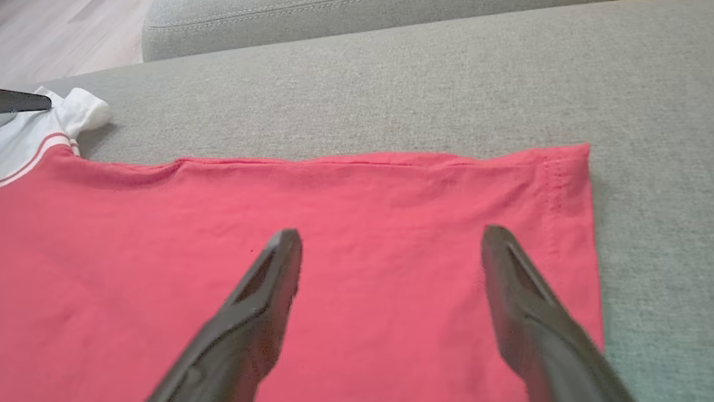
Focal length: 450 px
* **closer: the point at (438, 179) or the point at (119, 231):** The point at (438, 179)
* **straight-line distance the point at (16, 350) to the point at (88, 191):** 4in
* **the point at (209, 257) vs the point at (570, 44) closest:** The point at (209, 257)
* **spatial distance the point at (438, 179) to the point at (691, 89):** 5in
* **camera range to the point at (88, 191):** 10in
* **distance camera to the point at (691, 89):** 8in
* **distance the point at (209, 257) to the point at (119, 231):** 2in
